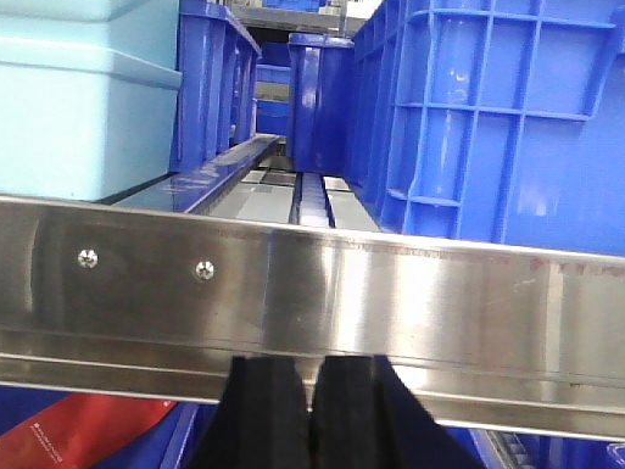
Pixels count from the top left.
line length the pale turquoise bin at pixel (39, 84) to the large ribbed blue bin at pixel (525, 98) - 0.29m.
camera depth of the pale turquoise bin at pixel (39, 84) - 0.38m.
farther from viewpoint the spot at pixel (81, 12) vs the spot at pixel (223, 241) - The spot at pixel (81, 12).
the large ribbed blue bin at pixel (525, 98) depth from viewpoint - 0.33m.
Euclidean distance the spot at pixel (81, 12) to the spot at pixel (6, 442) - 0.60m.
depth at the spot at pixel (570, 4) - 0.32m.
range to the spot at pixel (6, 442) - 0.75m.
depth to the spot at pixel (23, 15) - 0.37m.
